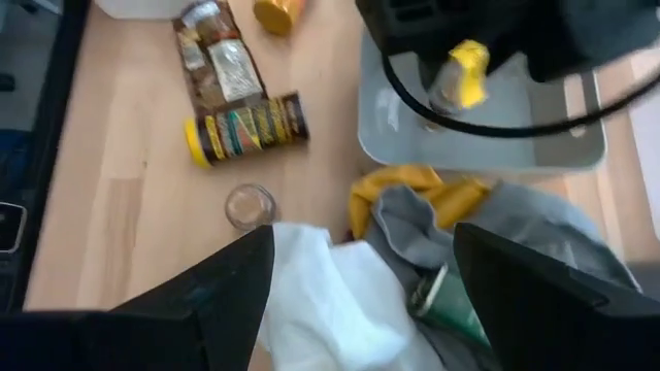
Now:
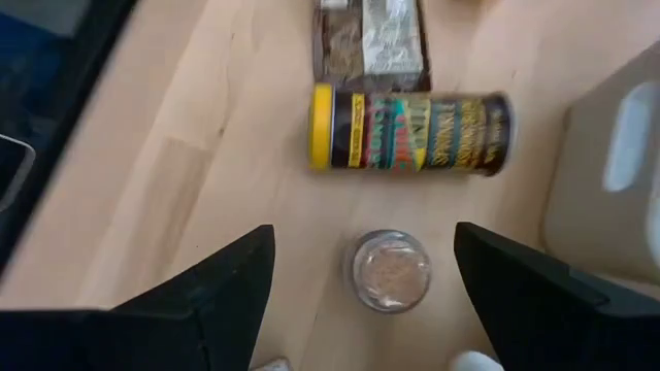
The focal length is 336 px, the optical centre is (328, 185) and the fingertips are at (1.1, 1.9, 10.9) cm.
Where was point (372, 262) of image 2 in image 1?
[235, 205]
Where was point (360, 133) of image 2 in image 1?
[217, 138]
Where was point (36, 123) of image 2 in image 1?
[23, 192]
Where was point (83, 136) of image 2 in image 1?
[55, 195]
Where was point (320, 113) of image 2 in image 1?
[191, 134]
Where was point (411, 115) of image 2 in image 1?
[242, 119]
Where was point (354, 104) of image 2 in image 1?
[207, 123]
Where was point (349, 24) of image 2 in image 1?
[208, 74]
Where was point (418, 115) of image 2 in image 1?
[246, 118]
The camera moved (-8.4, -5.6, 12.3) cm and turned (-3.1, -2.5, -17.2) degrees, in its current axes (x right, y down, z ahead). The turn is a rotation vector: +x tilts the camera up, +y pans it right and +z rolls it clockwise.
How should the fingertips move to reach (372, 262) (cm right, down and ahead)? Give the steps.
In image 1: (235, 205)
Lens distortion: small
With the camera's turn undone = (235, 205) rotated by (3.1, 2.5, 17.2) degrees = (251, 161)
Parallax in x = 251 - 372 = -121 px
Pixels from centre = 251 - 328 = -77 px
Depth = (focal length × move right - pixels from centre × move ahead) / parallax = (336 × (-8.4) - (-77) × 12.3) / (-121) = (-2822.4 - (-947.1)) / (-121) = -1875.3 / (-121) = 15.5 cm
Right of the camera = (x - centre x) × depth / focal length = (372 - 328) × 15.5 / 336 = 2.0 cm
Down from the camera = (y - centre y) × depth / focal length = (262 - 185) × 15.5 / 336 = 3.6 cm
From the fingertips = (right, down, depth) - fingertips = (2.0, 3.6, 15.5) - (1.1, 1.9, 10.9) = (0.9, 1.7, 4.6) cm
If I closed now, would that point be between the fingertips? no
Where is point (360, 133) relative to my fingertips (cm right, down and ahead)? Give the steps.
In image 1: (217, 138)
Lens distortion: small
With the camera's turn undone = (217, 138) rotated by (3.1, 2.5, 17.2) degrees = (253, 92)
Parallax in x = 253 - 360 = -107 px
Pixels from centre = 253 - 328 = -75 px
Depth = (focal length × move right - pixels from centre × move ahead) / parallax = (336 × (-8.4) - (-75) × 12.3) / (-107) = (-2822.4 - (-922.5)) / (-107) = -1899.9 / (-107) = 17.8 cm
Right of the camera = (x - centre x) × depth / focal length = (360 - 328) × 17.8 / 336 = 1.7 cm
Down from the camera = (y - centre y) × depth / focal length = (133 - 185) × 17.8 / 336 = -2.8 cm
From the fingertips = (right, down, depth) - fingertips = (1.7, -2.8, 17.8) - (1.1, 1.9, 10.9) = (0.6, -4.7, 6.9) cm
If I closed now, would that point be between the fingertips? no
